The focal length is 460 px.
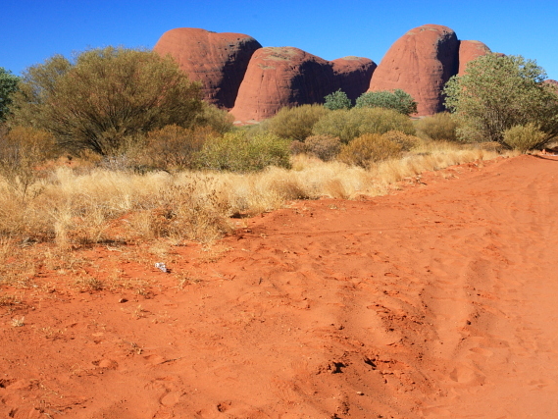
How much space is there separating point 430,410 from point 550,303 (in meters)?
2.86

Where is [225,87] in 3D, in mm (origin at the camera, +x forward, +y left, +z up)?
(57038, 6685, 15079)

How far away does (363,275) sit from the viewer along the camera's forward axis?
5432mm

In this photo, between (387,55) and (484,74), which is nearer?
(484,74)

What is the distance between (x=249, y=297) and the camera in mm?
4466

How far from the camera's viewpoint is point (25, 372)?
9.50 feet

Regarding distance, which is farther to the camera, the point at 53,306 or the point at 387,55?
the point at 387,55

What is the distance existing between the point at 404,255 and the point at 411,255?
11 cm

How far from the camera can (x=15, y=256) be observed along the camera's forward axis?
15.9 feet

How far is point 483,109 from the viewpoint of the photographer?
22.4 metres

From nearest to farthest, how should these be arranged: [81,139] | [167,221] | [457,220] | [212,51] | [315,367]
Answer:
[315,367], [167,221], [457,220], [81,139], [212,51]

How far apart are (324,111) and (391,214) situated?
63.0 feet

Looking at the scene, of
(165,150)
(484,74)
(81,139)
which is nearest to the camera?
(165,150)

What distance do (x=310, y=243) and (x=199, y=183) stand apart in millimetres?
3595

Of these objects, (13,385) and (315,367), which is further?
(315,367)

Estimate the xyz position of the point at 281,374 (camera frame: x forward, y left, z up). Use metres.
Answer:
(3.21, -0.02, -1.15)

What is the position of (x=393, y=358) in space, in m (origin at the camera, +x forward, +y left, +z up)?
(3.67, -0.92, -1.19)

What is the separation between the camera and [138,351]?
3295 millimetres

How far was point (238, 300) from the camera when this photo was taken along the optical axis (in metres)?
4.39

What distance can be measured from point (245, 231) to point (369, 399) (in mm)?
3960

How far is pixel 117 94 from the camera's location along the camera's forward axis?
15.4 metres

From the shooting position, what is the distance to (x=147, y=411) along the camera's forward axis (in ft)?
8.73

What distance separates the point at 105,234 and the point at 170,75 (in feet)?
39.1
